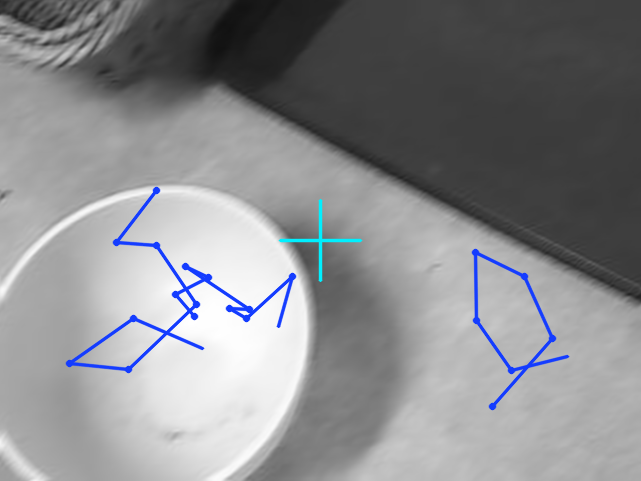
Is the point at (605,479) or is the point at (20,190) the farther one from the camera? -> It would be the point at (20,190).
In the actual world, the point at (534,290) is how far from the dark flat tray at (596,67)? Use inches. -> Just about 3.9 in.
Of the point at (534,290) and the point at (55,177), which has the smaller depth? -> Pretty sure it's the point at (534,290).
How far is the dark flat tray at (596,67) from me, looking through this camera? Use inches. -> The camera is 16.1 in from the dark flat tray at (596,67).
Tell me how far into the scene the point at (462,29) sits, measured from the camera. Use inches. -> Maybe 16.9 in.
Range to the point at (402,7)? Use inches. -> I'd say 17.4 in.
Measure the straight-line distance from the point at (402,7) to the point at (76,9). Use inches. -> Approximately 6.0 in.
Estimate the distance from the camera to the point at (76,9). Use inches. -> That's 18.4 in.
